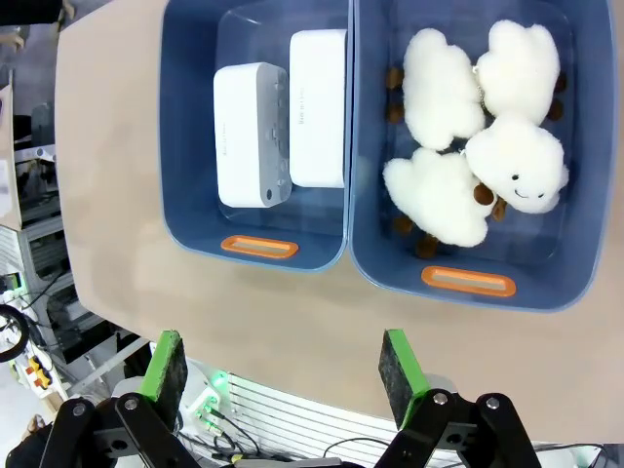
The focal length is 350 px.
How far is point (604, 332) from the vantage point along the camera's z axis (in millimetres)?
280

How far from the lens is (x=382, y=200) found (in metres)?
0.32

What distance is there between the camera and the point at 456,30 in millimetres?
259

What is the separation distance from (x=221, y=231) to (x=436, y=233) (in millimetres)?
220

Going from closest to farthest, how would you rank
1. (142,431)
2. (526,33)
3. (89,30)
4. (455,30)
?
(142,431) < (526,33) < (455,30) < (89,30)

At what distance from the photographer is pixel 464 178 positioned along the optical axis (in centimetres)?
25.7

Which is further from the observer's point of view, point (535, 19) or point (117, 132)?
point (117, 132)

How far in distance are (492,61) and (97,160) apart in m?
0.50

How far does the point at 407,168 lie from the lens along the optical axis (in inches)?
10.79

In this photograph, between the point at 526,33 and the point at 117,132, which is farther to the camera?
the point at 117,132

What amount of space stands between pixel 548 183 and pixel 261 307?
0.32 m

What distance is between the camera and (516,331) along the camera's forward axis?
0.31 metres

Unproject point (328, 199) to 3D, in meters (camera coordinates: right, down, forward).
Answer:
(0.015, -0.041, 0.342)

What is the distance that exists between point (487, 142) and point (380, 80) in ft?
0.34

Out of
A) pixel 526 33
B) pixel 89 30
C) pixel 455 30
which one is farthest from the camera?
pixel 89 30

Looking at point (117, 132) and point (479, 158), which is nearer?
point (479, 158)

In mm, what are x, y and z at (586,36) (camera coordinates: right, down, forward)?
(215, -160, 181)

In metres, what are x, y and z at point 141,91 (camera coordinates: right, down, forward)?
(-0.222, -0.195, 0.394)

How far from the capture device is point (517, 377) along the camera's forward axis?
0.32 m

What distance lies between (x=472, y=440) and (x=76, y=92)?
2.020ft

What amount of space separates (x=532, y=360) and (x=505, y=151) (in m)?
0.23

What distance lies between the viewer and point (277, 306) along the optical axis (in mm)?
393

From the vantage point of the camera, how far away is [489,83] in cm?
22.7
